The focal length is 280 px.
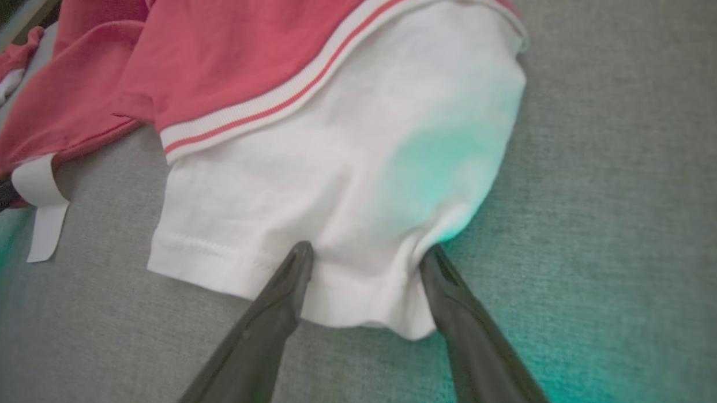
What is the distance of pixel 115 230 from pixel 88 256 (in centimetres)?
2.1

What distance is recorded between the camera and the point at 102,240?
0.139m

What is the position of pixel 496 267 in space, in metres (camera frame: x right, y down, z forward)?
(0.043, 0.020, 0.086)

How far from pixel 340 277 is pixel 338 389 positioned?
1.39 inches

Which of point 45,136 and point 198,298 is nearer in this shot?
point 198,298

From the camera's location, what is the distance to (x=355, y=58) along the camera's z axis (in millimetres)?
108

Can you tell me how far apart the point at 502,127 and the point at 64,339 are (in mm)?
210

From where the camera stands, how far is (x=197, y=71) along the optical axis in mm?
141

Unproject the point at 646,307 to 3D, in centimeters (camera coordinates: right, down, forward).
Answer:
(7.9, 2.9, 7.2)

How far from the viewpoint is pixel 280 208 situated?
110 millimetres

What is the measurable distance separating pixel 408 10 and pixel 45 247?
0.222 metres

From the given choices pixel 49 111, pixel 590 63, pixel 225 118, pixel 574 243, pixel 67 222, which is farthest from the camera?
pixel 49 111

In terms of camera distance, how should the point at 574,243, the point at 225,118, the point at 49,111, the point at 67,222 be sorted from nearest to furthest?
the point at 574,243
the point at 225,118
the point at 67,222
the point at 49,111

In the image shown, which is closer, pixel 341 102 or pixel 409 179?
pixel 409 179

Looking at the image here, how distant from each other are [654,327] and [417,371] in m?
0.066

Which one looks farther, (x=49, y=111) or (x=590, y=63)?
(x=49, y=111)

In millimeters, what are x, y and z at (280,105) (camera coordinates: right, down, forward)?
(-34, -41, 127)

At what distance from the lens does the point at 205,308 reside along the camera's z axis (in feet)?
0.355

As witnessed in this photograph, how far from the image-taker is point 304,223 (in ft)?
0.345

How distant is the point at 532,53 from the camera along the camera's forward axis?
112mm

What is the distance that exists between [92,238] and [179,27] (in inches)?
4.88

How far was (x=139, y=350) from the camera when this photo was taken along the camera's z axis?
11.1 cm

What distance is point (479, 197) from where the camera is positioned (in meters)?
0.088
